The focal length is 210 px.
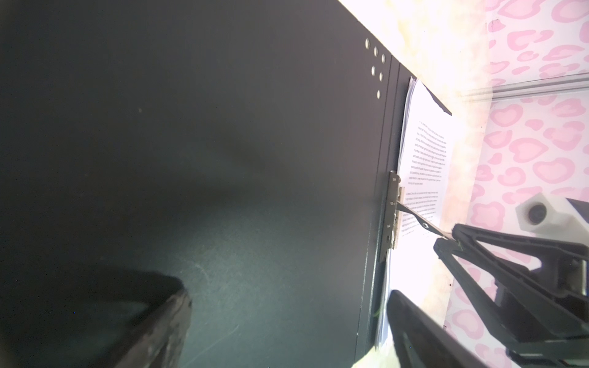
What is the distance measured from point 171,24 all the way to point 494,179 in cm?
89.7

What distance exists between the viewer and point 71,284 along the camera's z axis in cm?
7.0

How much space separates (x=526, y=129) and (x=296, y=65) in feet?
2.875

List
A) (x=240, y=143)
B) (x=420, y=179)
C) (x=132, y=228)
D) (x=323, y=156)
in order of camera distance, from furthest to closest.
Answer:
(x=420, y=179) → (x=323, y=156) → (x=240, y=143) → (x=132, y=228)

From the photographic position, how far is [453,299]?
0.648 metres

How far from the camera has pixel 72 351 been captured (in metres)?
0.073

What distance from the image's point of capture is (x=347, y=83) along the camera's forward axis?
15.6 centimetres

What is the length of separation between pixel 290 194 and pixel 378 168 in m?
0.116

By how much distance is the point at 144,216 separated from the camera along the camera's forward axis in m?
0.082

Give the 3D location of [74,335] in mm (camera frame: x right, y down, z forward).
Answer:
(-75, 50, 72)

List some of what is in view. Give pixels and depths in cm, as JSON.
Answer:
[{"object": "metal clip", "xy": [393, 210], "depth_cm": 23.7}]

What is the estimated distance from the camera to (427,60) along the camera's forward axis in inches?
10.16

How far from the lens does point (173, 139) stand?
8.5 cm

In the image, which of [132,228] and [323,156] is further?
[323,156]

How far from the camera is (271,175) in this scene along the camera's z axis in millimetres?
120

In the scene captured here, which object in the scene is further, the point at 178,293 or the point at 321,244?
the point at 321,244

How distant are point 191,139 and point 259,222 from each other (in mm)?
54

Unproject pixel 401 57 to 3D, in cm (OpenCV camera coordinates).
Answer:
(11.8, -12.2, 21.2)
